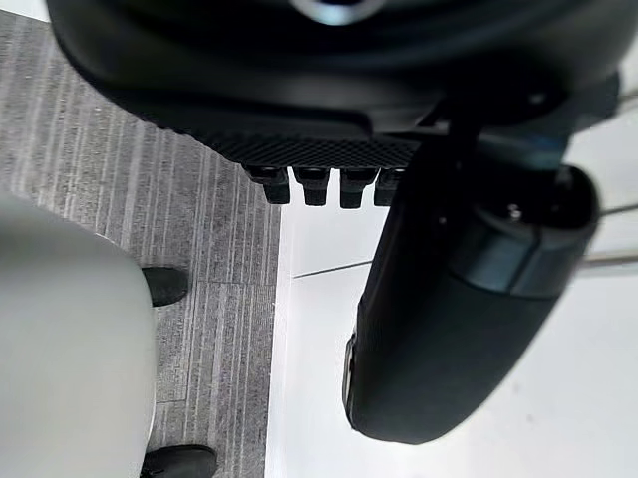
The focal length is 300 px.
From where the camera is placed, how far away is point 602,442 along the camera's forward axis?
0.389 feet

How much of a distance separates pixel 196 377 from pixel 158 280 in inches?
7.49

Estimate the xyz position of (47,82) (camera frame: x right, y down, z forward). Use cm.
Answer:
(-50.4, -30.5, 50.8)

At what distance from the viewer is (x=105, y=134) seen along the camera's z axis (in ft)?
1.73

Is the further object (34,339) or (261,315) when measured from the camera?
(261,315)

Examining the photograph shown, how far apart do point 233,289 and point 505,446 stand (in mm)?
519

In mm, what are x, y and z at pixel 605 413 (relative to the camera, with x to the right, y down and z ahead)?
(109, 64, 119)

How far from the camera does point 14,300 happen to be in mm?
116

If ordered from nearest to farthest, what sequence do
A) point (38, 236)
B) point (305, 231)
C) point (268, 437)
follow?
point (38, 236) < point (305, 231) < point (268, 437)

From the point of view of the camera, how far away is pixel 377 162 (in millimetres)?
75

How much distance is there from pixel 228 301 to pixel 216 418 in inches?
8.41

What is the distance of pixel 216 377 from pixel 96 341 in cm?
46.3

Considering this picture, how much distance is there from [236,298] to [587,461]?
1.808ft

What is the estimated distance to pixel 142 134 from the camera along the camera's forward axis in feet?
1.80

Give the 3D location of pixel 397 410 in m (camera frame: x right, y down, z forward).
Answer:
(0.014, 0.035, 0.067)

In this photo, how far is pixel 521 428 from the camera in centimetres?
14.9

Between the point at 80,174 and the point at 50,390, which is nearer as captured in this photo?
the point at 50,390

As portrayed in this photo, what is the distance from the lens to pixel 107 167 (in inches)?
20.60

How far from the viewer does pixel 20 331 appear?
11.3 centimetres

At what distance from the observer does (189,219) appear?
1.859 feet

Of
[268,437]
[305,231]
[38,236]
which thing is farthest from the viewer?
[268,437]

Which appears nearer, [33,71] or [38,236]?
[38,236]

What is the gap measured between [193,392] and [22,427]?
0.49 meters
